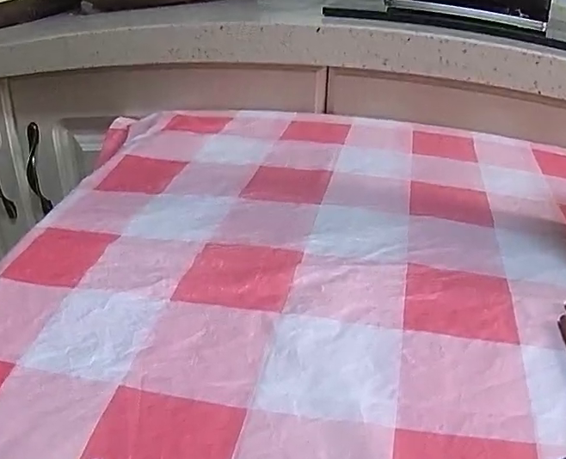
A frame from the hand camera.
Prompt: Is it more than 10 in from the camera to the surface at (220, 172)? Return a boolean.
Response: True

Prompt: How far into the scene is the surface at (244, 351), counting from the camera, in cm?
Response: The camera is 22.3 cm from the surface at (244, 351).

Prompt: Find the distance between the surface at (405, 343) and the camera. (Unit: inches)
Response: Maybe 8.9 in.

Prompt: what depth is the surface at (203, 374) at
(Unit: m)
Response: It's about 0.211 m away.

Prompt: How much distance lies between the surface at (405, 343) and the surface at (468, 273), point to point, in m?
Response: 0.072 m or so.

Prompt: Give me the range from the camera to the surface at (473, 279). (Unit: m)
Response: Close to 0.269 m.

